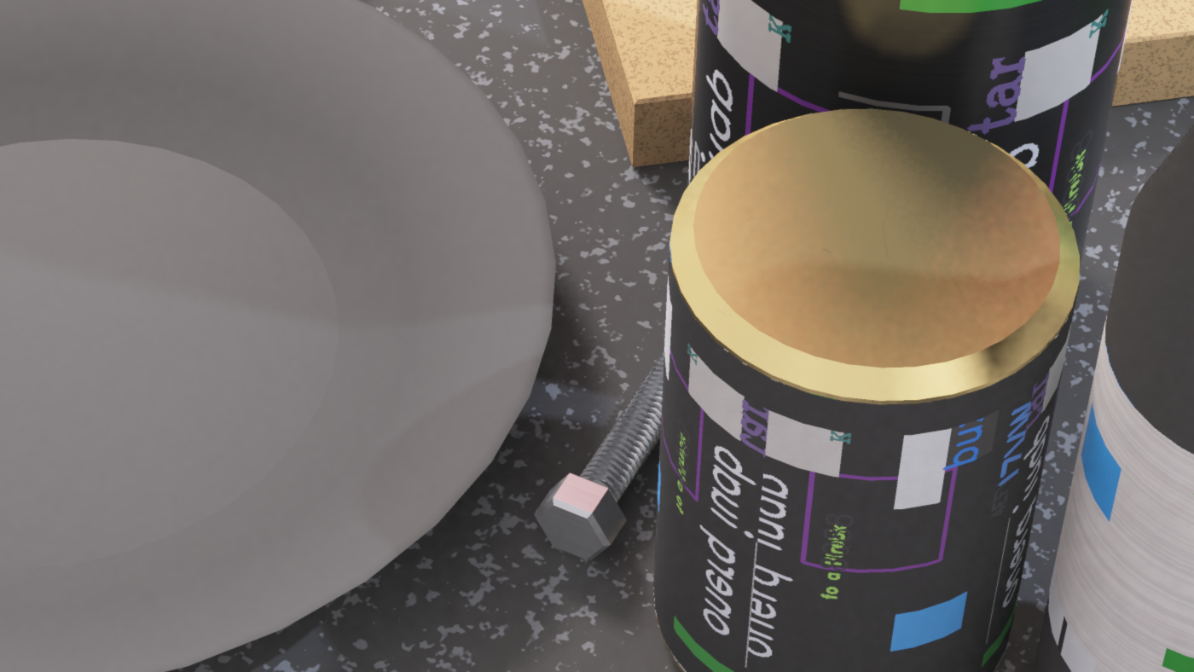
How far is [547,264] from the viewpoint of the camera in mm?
634

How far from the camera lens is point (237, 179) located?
68.0cm

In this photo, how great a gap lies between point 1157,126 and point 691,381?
223 mm

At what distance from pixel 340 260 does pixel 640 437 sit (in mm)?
89

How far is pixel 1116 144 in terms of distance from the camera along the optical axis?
0.699 metres

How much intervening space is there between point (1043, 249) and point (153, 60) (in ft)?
0.862

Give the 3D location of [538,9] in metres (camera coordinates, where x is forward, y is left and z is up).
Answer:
(0.730, 0.015, 0.082)

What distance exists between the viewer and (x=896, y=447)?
50.7 cm

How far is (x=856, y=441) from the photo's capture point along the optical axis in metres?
0.507

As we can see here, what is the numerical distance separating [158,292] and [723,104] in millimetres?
146

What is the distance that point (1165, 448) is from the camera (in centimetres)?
48.3

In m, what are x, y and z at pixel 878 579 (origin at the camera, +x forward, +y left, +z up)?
(0.535, -0.052, -0.045)

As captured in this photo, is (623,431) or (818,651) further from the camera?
(623,431)

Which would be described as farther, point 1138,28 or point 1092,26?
point 1138,28

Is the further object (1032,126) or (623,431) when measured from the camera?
(623,431)

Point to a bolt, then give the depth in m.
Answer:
(596, 494), 0.601 m

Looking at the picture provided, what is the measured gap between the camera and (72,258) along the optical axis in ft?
2.170

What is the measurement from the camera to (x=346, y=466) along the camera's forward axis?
0.613 metres
